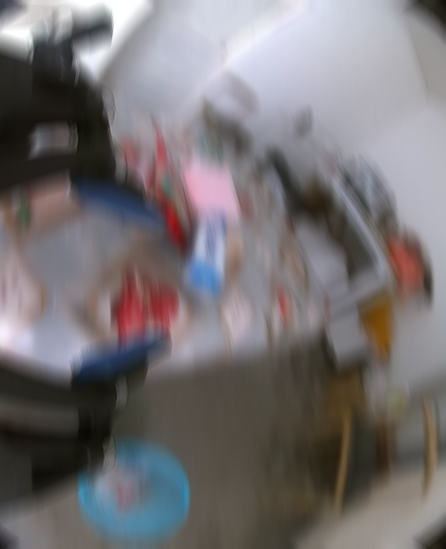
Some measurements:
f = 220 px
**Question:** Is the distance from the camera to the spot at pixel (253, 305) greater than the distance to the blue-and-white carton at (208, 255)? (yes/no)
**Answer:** Yes

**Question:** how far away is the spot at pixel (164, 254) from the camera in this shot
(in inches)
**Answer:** 10.9 in

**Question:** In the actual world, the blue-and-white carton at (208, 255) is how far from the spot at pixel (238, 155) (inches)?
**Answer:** 62.4 in

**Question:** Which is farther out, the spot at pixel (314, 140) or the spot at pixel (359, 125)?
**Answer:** The spot at pixel (359, 125)

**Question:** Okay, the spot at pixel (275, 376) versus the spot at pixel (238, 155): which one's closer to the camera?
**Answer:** The spot at pixel (275, 376)

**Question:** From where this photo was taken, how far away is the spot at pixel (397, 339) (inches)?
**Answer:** 58.9 in

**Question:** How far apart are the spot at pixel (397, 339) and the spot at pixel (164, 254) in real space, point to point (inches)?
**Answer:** 84.5 in

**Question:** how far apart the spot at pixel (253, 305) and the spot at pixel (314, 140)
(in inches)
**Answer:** 55.2 in

